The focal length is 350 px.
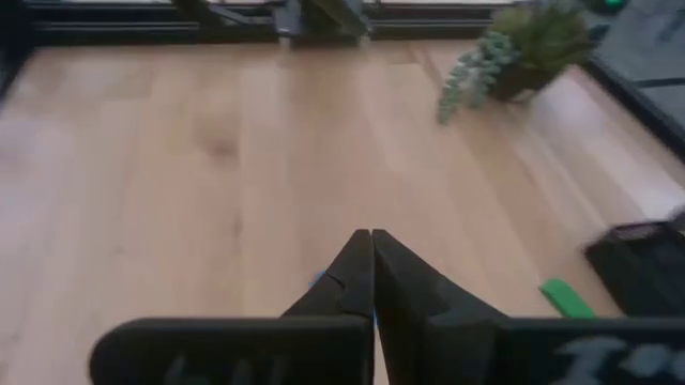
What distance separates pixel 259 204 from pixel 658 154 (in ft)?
1.444

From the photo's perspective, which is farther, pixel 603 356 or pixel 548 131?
pixel 548 131

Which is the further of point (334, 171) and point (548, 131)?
point (548, 131)

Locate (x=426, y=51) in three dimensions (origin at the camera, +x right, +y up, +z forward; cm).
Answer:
(11.4, 19.4, 47.8)

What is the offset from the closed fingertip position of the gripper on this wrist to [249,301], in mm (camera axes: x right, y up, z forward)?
(-76, -58, 137)

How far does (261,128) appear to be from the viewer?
1.163ft

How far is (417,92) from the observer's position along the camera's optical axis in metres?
0.419

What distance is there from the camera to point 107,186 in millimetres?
294

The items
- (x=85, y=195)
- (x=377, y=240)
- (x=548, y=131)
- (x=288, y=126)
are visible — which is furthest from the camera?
(x=548, y=131)

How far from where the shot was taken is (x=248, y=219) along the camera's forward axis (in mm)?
287

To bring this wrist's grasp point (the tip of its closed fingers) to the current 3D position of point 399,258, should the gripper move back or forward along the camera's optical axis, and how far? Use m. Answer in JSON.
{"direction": "back", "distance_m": 0.026}

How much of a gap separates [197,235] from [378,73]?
0.292 meters

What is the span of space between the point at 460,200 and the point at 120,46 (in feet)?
1.412

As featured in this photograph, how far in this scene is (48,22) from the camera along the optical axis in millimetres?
411

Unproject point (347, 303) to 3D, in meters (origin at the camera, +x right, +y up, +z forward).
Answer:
(0.001, -0.020, 0.063)

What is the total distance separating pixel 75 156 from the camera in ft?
1.017

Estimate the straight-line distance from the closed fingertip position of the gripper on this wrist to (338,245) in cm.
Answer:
17.4

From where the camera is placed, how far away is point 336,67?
434mm

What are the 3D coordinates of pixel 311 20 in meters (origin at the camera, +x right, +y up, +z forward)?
(-0.040, 0.223, 0.451)

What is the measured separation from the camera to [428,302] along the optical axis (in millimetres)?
64

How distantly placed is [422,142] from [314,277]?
0.187 metres

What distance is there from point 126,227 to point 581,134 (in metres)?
0.473

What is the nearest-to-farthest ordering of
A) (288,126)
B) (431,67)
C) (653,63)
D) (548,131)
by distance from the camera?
(288,126) < (548,131) < (431,67) < (653,63)

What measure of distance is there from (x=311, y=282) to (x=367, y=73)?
28.2 cm

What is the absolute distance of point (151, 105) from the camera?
360mm

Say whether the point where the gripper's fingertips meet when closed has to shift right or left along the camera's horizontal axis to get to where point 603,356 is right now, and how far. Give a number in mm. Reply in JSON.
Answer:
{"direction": "right", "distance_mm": 17}

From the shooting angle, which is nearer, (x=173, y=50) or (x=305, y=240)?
(x=305, y=240)
